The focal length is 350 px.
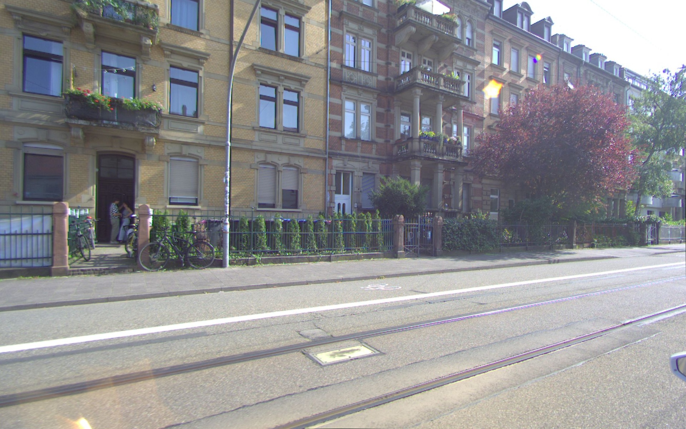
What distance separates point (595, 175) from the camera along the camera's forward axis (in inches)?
663

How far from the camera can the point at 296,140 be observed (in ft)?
57.2

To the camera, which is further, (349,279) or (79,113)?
(79,113)

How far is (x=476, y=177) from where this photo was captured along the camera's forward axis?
2034cm

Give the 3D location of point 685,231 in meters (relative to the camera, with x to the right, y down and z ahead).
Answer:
(29.27, 1.20, 30.28)

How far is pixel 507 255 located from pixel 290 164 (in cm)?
1060

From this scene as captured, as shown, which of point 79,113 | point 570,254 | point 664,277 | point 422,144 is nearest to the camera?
point 664,277

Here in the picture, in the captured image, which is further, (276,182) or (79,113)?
(276,182)

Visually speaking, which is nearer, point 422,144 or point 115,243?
point 115,243

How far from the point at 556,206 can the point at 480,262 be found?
34.6 ft

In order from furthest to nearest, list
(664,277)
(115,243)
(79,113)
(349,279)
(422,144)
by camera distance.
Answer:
(422,144) > (115,243) > (79,113) > (664,277) > (349,279)

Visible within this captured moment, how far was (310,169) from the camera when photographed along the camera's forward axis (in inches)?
703

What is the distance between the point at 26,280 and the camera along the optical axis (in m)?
7.36

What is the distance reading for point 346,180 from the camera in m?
19.7

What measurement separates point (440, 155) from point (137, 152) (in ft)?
48.9

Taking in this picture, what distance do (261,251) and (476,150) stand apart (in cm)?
1470

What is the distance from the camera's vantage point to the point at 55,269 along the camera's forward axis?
797 cm

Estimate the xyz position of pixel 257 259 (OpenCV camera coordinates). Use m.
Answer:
(-2.61, 1.20, 10.45)

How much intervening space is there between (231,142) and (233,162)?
88 centimetres

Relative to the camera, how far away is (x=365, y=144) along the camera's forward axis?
19.8 meters

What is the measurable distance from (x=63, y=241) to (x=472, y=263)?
11424mm

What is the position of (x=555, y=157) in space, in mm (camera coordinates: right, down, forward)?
(12242, -3339, 20569)

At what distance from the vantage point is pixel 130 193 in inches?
597
